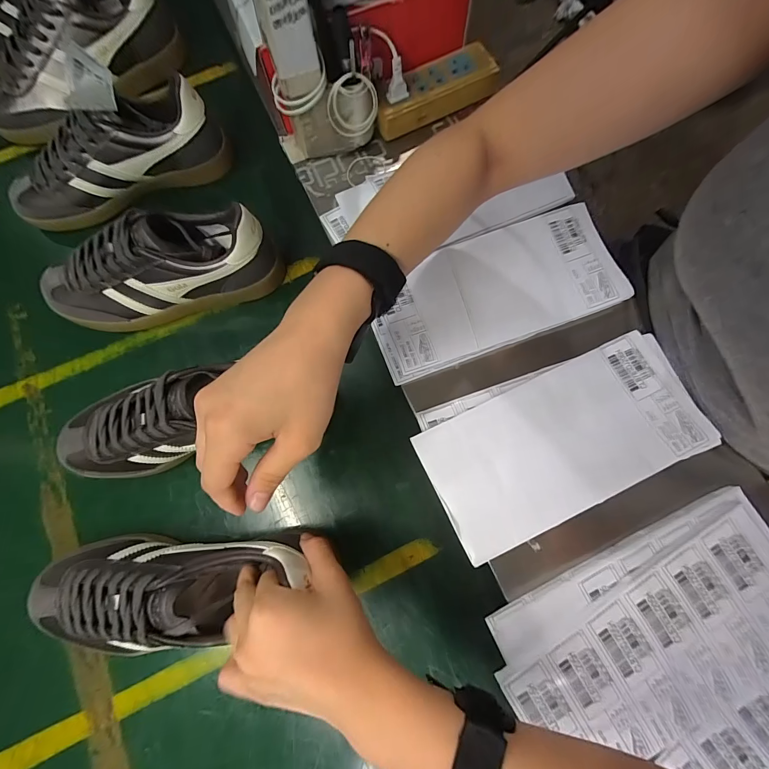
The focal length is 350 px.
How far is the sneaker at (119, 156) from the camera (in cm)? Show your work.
Edge pixels: (8, 199), (217, 121)
Real size across the line of sight: about 26.6 cm
Size in pixels = sqrt((217 - 8)^2 + (199 - 121)^2) = 223 px
Distance = focal length * real size / size in pixels = 350 * 26.6 / 223 = 41.7 cm
